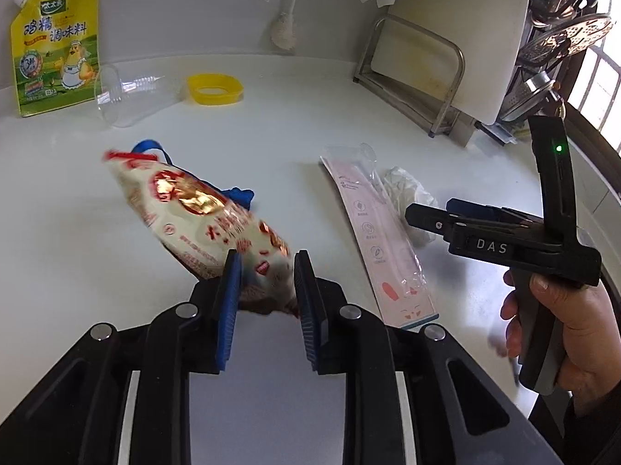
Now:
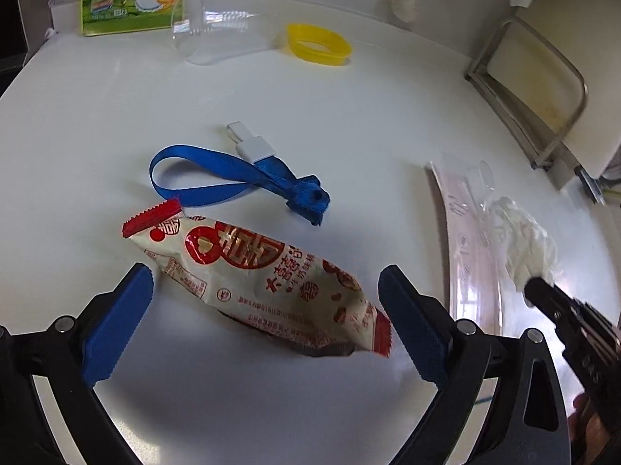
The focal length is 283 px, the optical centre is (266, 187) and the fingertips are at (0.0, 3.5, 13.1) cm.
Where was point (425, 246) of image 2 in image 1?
[328, 217]
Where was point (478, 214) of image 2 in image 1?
[371, 183]
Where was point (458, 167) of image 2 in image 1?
[345, 154]
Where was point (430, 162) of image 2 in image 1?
[320, 157]
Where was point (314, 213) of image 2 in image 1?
[244, 201]
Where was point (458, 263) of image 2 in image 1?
[359, 223]
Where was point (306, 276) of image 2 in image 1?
[243, 231]
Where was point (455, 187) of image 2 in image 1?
[347, 169]
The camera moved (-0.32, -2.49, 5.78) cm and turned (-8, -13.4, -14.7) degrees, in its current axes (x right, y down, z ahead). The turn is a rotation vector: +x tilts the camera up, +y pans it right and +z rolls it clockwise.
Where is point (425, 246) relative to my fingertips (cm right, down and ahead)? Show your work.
In image 1: (328, 217)
Lens distortion: too large to triangulate
Estimated depth ≈ 16.4 cm
Right of the camera ≈ 10.6 cm
Down from the camera ≈ 3.9 cm
Offset = (right, down, depth) − fingertips = (10.6, 3.9, 16.4) − (0.0, 3.5, 13.1) = (10.6, 0.4, 3.3) cm
Between the fingers? no
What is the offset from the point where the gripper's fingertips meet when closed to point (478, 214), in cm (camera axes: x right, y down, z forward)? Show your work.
In image 1: (371, 183)
Lens distortion: too large to triangulate
Estimated depth ≈ 17.3 cm
Right of the camera ≈ 16.5 cm
Down from the camera ≈ 2.1 cm
Offset = (right, down, depth) − fingertips = (16.5, 2.1, 17.3) − (0.0, 3.5, 13.1) = (16.5, -1.4, 4.2) cm
Between the fingers? no
